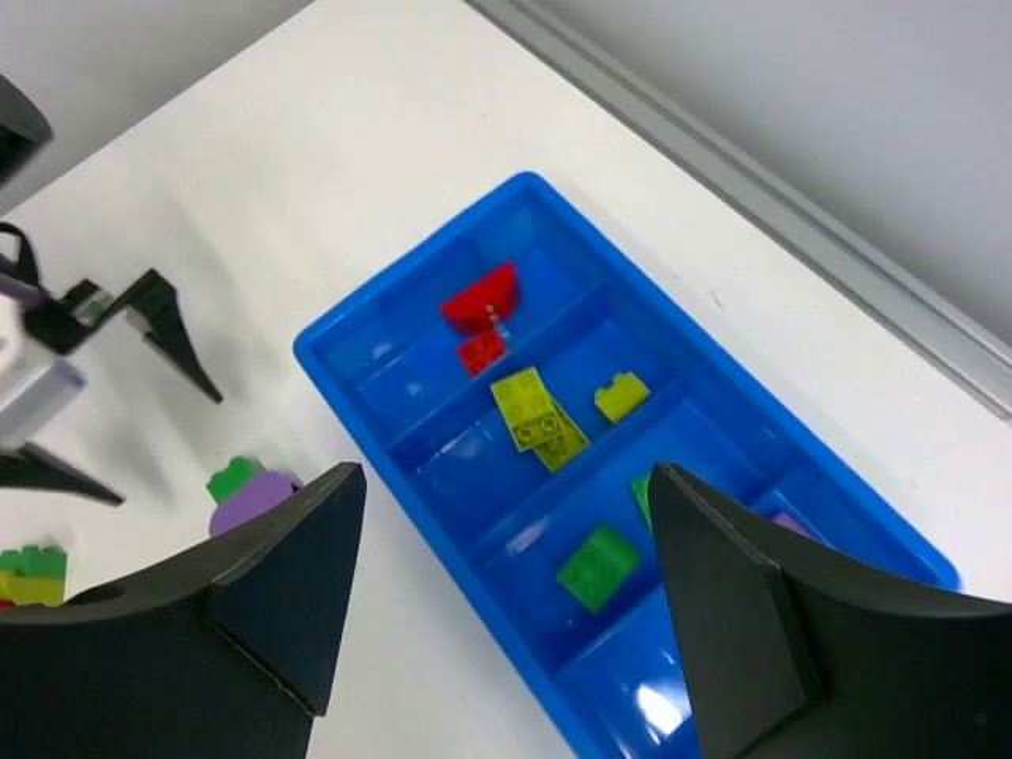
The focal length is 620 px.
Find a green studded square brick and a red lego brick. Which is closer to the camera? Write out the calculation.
Green studded square brick: pixel (606, 560), depth ≈ 38.0 cm
Red lego brick: pixel (468, 312), depth ≈ 43.9 cm
Compare the depths: 38.0 < 43.9
Closer: green studded square brick
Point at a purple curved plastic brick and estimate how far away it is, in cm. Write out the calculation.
Location: (269, 489)
Opposite edges: (208, 525), (286, 477)
Span in pixels = √((286 − 208)² + (525 − 477)²) = 92 px
Actual span ≈ 6.1 cm
Distance = focal length × actual span / span in pixels = 620 × 6.1 / 92 = 41.1 cm
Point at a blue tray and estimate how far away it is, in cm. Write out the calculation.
Location: (503, 522)
Opposite edges: (455, 580), (745, 373)
Span in pixels = √((745 − 455)² + (580 − 373)²) = 356 px
Actual span ≈ 19.4 cm
Distance = focal length × actual span / span in pixels = 620 × 19.4 / 356 = 33.8 cm
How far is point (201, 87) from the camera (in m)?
0.614
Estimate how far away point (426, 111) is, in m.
0.560
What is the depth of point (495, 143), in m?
0.536
